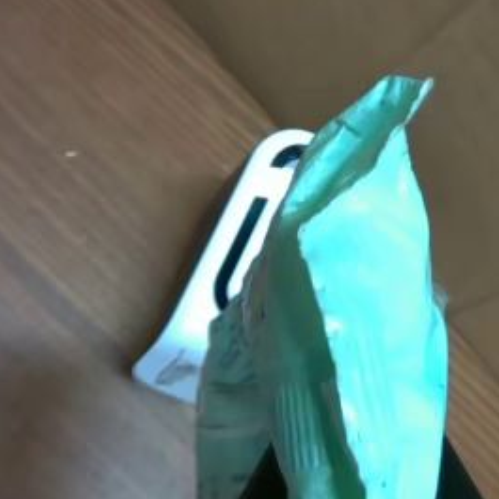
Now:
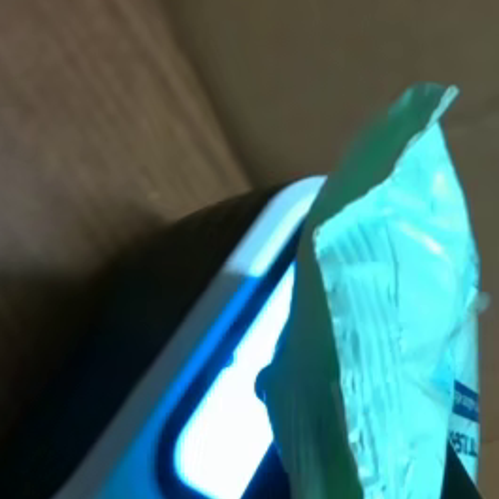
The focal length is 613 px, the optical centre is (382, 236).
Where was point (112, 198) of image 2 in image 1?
[200, 173]
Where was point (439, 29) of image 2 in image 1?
[369, 5]
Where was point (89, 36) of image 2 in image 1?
[167, 79]
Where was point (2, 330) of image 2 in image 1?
[152, 256]
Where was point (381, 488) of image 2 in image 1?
on the gripper
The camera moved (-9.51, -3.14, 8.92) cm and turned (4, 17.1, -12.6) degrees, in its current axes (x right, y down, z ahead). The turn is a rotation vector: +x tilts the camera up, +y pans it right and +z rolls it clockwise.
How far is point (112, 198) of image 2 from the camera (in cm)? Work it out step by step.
Match in image 1: (200, 173)
Lens distortion: small
Corrected for the turn = (200, 173) rotated by (-4, -17.1, 12.6) degrees = (-5, 145)
Disparity in x = -5 − 112 = -117 px
Pixels from centre = -5 − 382 = -387 px
Depth = (focal length × move right − pixels from centre × move ahead) ÷ disparity = (613 × (-9.51) − (-387) × 8.92) ÷ (-117) = (-5829.63 − (-3452.04)) ÷ (-117) = -2377.59 ÷ (-117) = 20.3 cm
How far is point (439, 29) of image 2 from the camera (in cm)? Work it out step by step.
Match in image 1: (369, 5)
Lens distortion: small
Corrected for the turn = (369, 5) rotated by (-4, -17.1, 12.6) degrees = (232, 27)
Disparity in x = 232 − 439 = -207 px
Pixels from centre = 232 − 382 = -150 px
Depth = (focal length × move right − pixels from centre × move ahead) ÷ disparity = (613 × (-9.51) − (-150) × 8.92) ÷ (-207) = (-5829.63 − (-1338)) ÷ (-207) = -4491.63 ÷ (-207) = 21.7 cm
